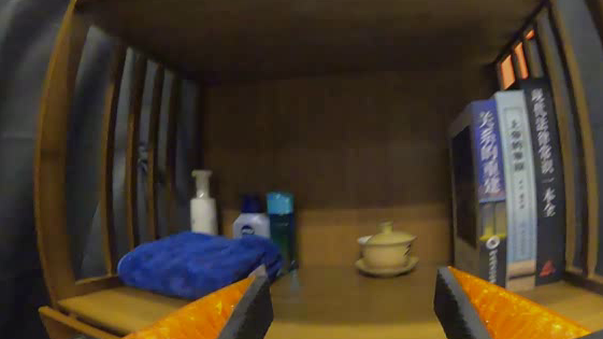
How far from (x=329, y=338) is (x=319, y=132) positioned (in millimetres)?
432

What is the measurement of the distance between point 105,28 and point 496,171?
1.850 feet

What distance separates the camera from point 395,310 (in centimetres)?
34.6

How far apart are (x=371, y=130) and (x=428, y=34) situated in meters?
0.223

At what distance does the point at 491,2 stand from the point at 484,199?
0.907ft

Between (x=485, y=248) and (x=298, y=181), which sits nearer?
(x=485, y=248)

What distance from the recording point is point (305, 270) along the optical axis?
0.559 m

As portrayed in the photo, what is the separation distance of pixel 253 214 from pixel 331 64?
32.6 centimetres

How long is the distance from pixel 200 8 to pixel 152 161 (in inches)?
11.08

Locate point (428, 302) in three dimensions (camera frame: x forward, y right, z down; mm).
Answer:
(357, 137, 178)

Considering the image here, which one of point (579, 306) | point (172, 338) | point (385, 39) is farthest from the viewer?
point (385, 39)

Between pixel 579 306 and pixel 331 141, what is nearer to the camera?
pixel 579 306

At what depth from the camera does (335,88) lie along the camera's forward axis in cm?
63.7

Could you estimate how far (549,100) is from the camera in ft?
1.090

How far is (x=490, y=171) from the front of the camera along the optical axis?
34.2 cm

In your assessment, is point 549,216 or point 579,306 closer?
point 579,306

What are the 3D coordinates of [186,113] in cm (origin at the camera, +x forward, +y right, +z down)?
(66.0, -22.8, -12.0)

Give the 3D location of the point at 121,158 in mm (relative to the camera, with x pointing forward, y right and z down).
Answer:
(486, -273, -12)

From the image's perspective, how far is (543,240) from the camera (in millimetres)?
317

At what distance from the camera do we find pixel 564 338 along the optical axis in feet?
0.230

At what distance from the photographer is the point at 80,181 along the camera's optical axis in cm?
93.0

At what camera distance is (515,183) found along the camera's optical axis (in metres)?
0.332

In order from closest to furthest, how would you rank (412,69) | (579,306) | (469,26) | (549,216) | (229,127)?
(579,306) < (549,216) < (469,26) < (412,69) < (229,127)
